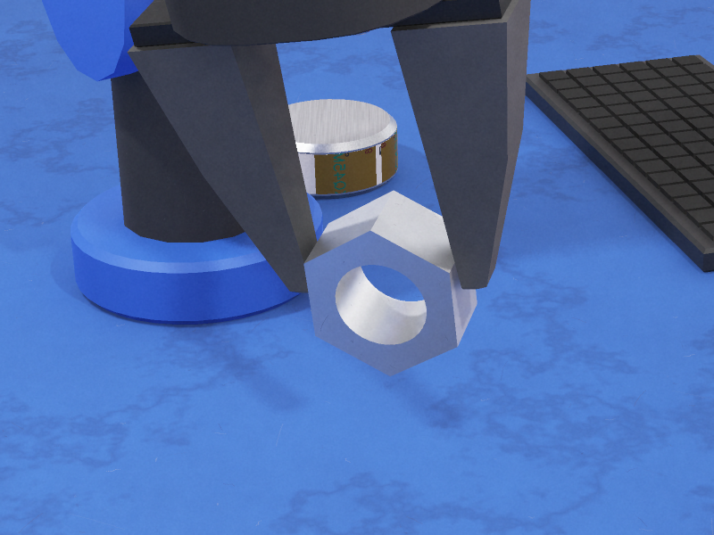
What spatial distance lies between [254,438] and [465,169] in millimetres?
412

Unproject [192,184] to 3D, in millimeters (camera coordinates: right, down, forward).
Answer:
(-84, -42, 931)

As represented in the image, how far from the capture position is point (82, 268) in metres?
0.956

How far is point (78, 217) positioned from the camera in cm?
98.0

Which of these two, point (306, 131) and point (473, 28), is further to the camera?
point (306, 131)

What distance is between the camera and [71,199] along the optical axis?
1094mm

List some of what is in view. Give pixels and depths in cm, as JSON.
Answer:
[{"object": "can", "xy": [344, 146], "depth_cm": 106.7}]

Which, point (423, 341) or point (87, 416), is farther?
point (87, 416)

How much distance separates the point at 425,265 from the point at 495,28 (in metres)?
0.070

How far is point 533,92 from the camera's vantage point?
1211mm

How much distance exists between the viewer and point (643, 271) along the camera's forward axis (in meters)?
0.978

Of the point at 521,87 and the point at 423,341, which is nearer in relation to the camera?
the point at 521,87

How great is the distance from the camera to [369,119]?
110.2cm

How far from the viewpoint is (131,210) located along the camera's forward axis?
0.954 meters

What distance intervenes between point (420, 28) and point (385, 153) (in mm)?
668

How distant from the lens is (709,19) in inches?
54.08

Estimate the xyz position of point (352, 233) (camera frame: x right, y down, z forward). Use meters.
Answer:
(-0.001, -0.009, 0.460)

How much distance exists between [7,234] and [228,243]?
17.2 cm
